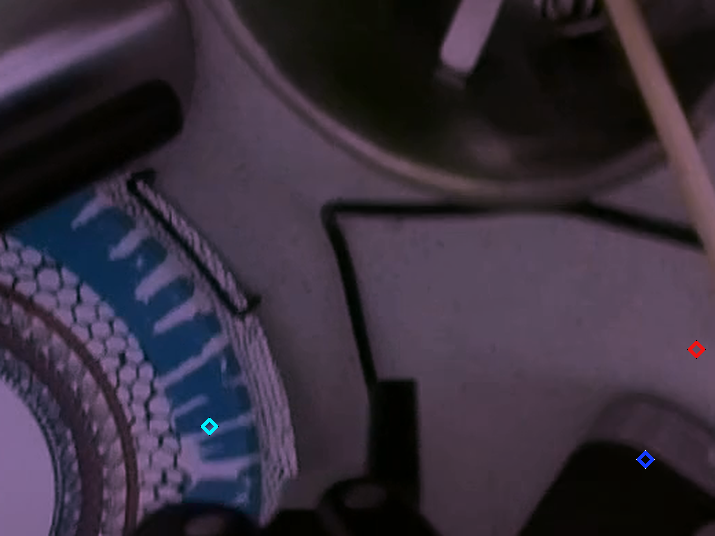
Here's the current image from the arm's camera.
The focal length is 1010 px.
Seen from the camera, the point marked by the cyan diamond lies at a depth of fifty-five centimetres.
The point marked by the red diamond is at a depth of thirty-nine centimetres.
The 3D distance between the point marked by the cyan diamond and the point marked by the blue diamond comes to twenty-five centimetres.
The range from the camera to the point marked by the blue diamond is thirty-nine centimetres.
